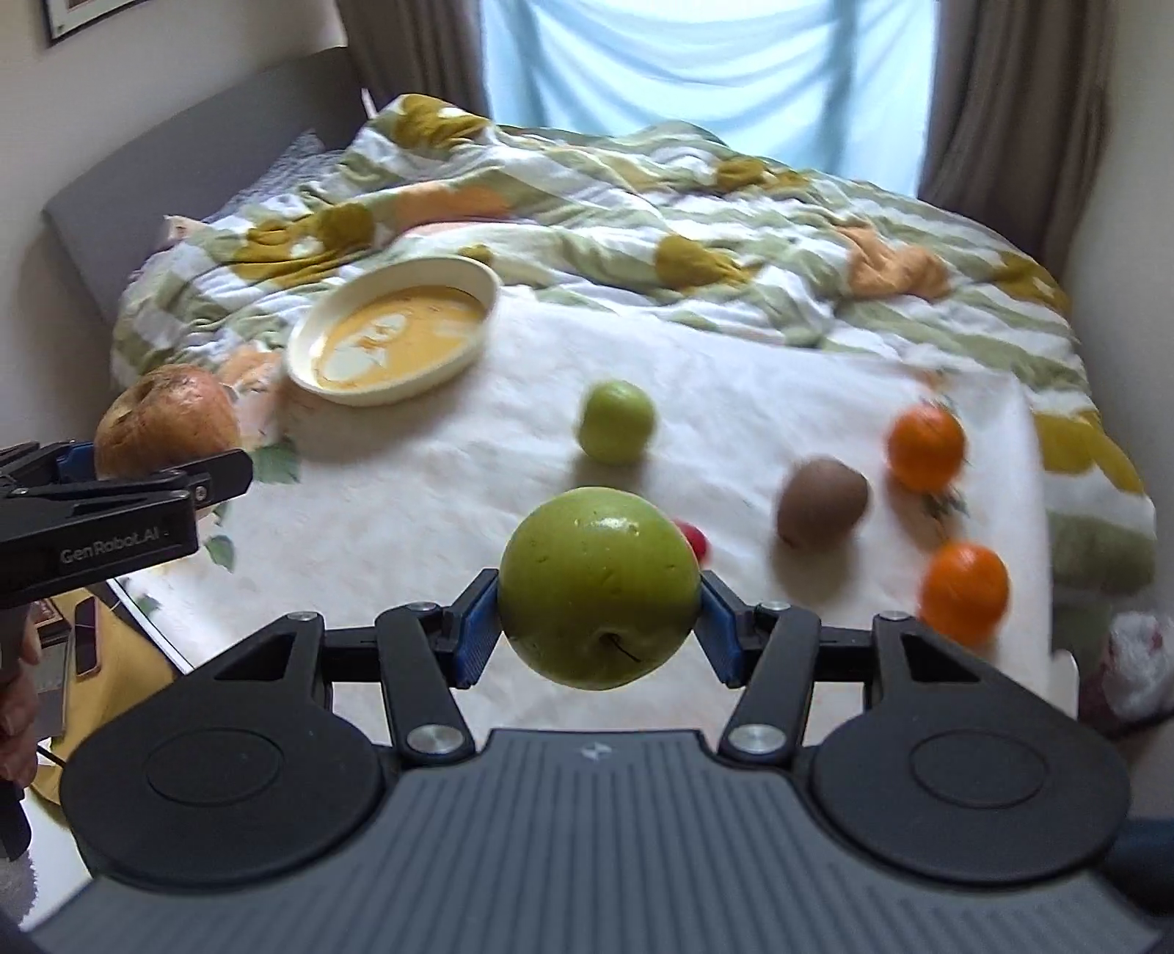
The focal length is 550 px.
<question>If detections are sorted by top-left-origin y in descending order, which comes first, the smooth large green apple at pixel (599, 595) or the smaller green apple at pixel (616, 422)?</question>
<answer>the smooth large green apple</answer>
<question>Is `depth(the smooth large green apple at pixel (599, 595)) - depth(the smaller green apple at pixel (616, 422))` positive or negative?</question>
<answer>negative</answer>
